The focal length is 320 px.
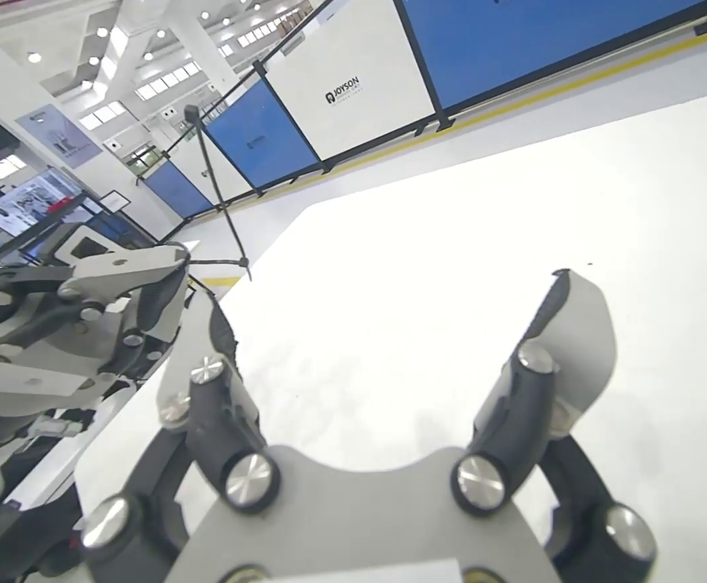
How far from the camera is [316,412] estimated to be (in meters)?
0.276

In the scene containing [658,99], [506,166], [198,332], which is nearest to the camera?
[198,332]

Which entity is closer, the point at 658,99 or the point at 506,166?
the point at 506,166

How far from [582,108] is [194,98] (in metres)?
5.881

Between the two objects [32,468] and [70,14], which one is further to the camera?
[70,14]

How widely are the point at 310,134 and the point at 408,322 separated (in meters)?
3.018

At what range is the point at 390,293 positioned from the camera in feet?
1.071

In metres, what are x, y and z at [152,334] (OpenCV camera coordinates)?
(-0.106, 0.022, 0.171)

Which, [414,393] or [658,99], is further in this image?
[658,99]

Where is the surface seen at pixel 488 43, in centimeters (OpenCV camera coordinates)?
(82.9, -150.9, 166.6)

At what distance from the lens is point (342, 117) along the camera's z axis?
8.328ft

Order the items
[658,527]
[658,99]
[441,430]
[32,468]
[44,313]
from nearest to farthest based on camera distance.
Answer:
[658,527] → [44,313] → [441,430] → [658,99] → [32,468]

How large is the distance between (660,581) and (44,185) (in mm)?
5113

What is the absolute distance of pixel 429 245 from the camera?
34.4cm

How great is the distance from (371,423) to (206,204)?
15.628 ft

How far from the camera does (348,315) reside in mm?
341

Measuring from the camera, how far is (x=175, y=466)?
81mm

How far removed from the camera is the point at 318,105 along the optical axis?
8.380ft

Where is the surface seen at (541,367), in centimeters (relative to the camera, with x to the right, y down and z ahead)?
(4.6, 1.8, 6.9)

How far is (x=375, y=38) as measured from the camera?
1955mm

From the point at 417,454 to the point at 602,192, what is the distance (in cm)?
27.8

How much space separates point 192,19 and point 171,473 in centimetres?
639.1

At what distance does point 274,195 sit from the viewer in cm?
343.2
